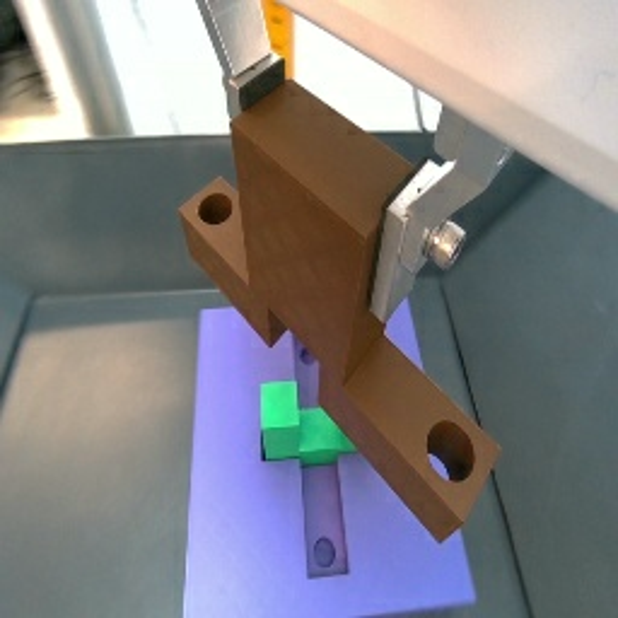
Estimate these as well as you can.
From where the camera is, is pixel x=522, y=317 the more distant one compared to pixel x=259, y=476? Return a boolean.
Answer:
true
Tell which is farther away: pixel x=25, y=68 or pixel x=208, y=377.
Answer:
pixel x=25, y=68
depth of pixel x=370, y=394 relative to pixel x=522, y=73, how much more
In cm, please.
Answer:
10.3
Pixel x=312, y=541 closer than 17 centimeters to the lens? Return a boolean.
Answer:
false
